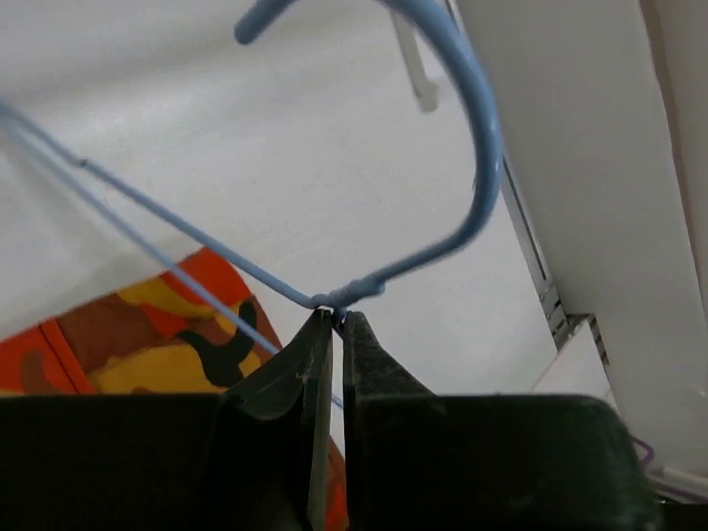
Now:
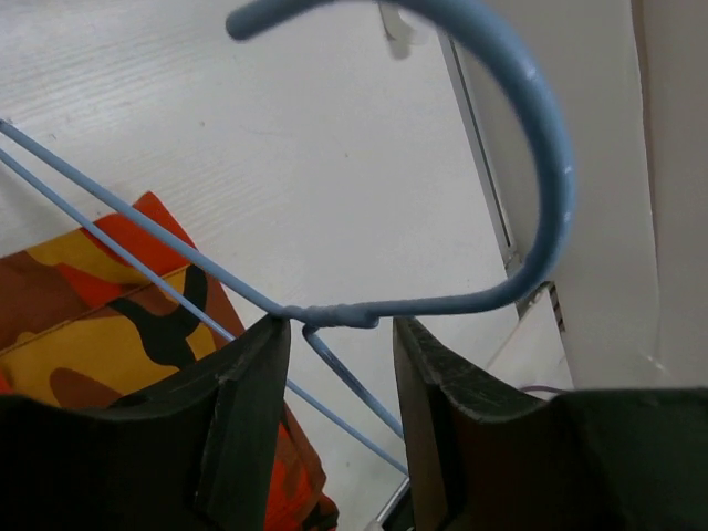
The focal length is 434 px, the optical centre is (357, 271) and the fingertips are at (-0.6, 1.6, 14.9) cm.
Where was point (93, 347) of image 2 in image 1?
[164, 370]
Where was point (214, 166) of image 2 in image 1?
[263, 216]
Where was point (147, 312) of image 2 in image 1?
[207, 341]
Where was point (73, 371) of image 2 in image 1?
[148, 389]
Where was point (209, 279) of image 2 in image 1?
[258, 312]
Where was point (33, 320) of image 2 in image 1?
[120, 347]
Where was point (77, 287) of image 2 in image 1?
[154, 320]
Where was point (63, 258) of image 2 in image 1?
[144, 297]
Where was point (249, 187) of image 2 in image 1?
[293, 232]
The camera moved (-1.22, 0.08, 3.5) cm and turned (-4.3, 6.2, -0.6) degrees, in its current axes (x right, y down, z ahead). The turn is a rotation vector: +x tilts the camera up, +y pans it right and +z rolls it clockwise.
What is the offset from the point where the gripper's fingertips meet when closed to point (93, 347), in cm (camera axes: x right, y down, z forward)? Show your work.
Same point in image 1: (164, 370)
Lens distortion: small, but there's too little parallax to triangulate reliably
Depth by eye ≈ 22.1 cm
Right of the camera ≈ -13.6 cm
Down from the camera ≈ 3.9 cm
Offset = (right, down, depth) − fingertips = (-13.6, 3.9, 22.1) − (-0.6, 1.6, 14.9) = (-13.0, 2.3, 7.2) cm
Would the fingertips close on that exact spot? no
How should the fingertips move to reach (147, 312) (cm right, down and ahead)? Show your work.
Same point in image 1: (207, 341)
Lens distortion: small
With the camera's turn undone = (207, 341) rotated by (4.3, -6.2, 0.6) degrees = (153, 308)
Parallax in x = 153 − 147 = 6 px, too small to triangulate
Depth by eye ≈ 23.5 cm
Right of the camera = (x − centre x) × depth ÷ focal length = (147 − 357) × 23.5 ÷ 434 = -11.4 cm
Down from the camera = (y − centre y) × depth ÷ focal length = (312 − 271) × 23.5 ÷ 434 = 2.2 cm
Offset = (right, down, depth) − fingertips = (-11.4, 2.2, 23.5) − (-0.6, 1.6, 14.9) = (-10.8, 0.6, 8.6) cm
Would the fingertips close on that exact spot? no
